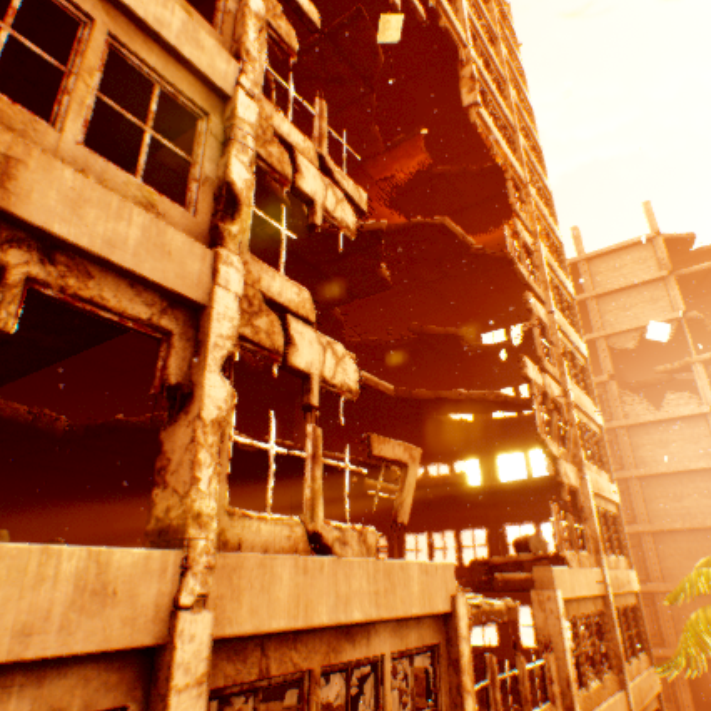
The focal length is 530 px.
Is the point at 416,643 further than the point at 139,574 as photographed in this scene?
Yes

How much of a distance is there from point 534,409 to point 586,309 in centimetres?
2697

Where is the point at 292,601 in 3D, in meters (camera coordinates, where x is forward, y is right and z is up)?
(5.55, -0.62, -2.47)

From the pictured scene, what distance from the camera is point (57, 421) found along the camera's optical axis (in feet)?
35.3

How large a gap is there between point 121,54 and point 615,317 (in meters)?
36.5

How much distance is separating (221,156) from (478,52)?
62.5 ft

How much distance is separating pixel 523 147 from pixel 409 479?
57.8 feet

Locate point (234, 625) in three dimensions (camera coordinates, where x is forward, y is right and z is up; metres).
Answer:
(4.91, -1.07, -2.38)

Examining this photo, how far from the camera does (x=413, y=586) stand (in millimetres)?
7425

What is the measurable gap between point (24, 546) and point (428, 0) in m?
19.1

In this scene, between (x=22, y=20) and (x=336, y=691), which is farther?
(x=336, y=691)

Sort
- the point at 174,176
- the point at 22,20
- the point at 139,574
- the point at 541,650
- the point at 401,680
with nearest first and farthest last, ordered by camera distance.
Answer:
the point at 139,574
the point at 22,20
the point at 541,650
the point at 174,176
the point at 401,680

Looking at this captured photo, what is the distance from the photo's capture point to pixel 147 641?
13.9 ft

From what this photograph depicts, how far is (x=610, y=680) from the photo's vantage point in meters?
14.3

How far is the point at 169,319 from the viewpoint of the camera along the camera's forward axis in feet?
17.3

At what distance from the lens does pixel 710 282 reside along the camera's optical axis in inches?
1373

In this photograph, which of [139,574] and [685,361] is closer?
[139,574]

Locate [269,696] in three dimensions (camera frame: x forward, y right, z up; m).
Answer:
(9.48, -1.45, -5.79)

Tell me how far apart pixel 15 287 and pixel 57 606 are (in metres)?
2.33

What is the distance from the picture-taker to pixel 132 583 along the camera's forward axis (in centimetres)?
424

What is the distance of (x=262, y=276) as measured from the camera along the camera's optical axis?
6552 mm

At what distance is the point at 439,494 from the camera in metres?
19.4

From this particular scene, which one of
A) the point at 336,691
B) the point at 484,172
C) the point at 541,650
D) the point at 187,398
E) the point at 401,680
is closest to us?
the point at 187,398
